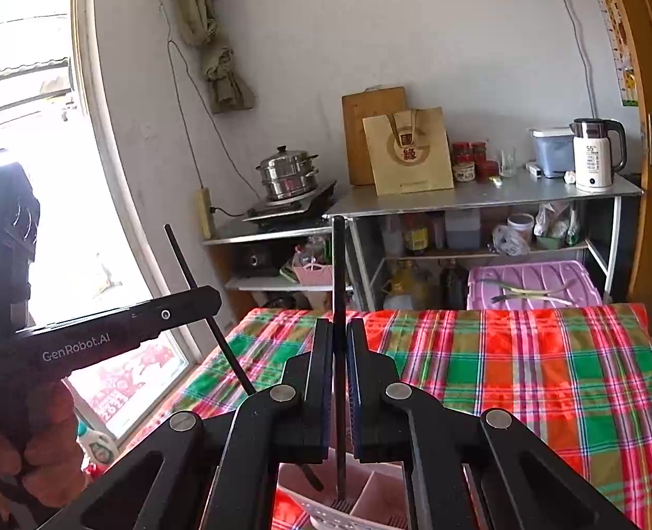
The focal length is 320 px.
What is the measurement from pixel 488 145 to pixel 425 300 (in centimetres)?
78.7

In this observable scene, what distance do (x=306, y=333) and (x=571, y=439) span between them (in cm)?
46.9

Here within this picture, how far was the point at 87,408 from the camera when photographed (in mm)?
942

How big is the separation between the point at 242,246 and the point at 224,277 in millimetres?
184

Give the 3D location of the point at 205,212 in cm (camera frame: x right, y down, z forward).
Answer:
(-56.5, -23.9, 141.9)

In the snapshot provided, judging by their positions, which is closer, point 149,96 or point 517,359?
point 517,359

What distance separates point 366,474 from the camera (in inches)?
8.82

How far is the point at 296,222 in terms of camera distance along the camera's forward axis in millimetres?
1285

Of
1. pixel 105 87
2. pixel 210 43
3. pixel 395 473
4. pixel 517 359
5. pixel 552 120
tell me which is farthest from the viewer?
pixel 210 43

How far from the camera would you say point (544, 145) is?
0.960m

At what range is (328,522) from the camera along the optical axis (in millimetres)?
234

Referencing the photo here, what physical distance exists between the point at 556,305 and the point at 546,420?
0.846 m

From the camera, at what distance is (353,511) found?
18.9 centimetres

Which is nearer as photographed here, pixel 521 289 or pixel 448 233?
pixel 521 289

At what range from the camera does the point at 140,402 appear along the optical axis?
1347 mm

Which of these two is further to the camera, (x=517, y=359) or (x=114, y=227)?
(x=114, y=227)

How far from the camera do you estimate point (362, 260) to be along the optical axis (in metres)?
1.243

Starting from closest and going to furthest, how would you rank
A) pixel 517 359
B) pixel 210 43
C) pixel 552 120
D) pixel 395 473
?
pixel 395 473 < pixel 517 359 < pixel 552 120 < pixel 210 43

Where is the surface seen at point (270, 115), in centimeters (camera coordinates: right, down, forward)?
(-29.6, -78.2, 154.4)

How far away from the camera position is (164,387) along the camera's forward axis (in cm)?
142.1

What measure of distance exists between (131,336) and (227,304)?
5.098 ft

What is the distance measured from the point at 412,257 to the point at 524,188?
2.019 feet

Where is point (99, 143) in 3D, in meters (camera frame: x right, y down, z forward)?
(-0.944, -0.485, 1.016)
